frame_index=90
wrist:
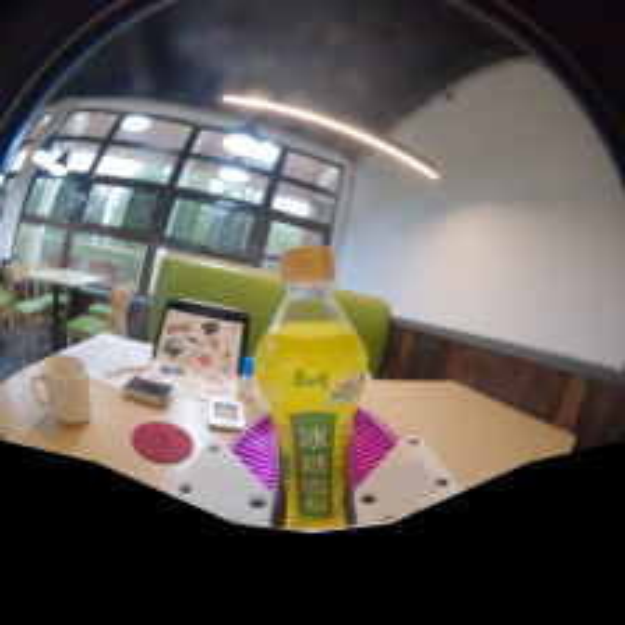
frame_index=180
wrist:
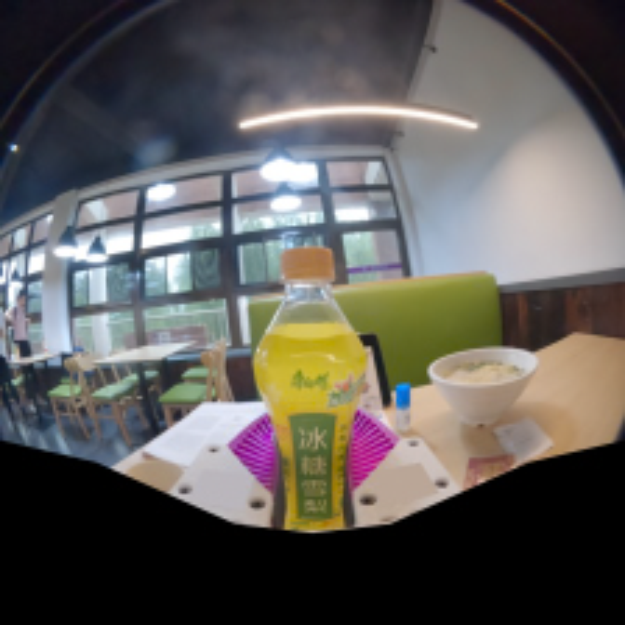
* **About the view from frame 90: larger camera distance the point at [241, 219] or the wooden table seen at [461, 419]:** The point at [241, 219]
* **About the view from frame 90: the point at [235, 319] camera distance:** 63 centimetres
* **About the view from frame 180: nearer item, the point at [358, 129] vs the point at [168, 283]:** The point at [358, 129]
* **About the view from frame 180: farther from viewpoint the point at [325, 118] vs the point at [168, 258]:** The point at [168, 258]
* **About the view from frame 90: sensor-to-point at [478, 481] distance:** 23 centimetres
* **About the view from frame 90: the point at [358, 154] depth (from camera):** 279 centimetres
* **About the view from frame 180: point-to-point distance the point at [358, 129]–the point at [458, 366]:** 309 centimetres
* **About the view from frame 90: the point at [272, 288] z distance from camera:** 120 centimetres
